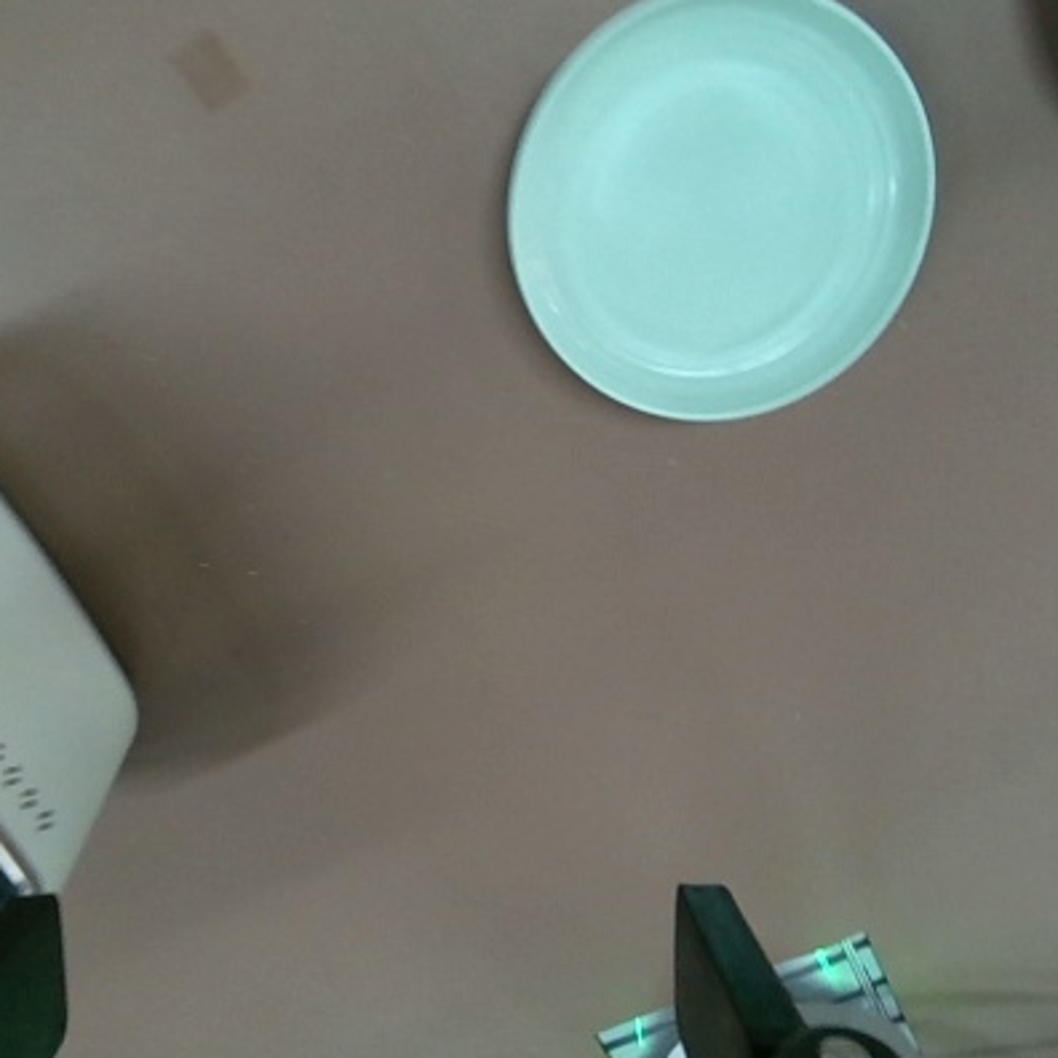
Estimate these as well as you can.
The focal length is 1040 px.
The pale green plate sits 49.3 cm from the camera.
For the pale green plate, the width is 19.9 cm.
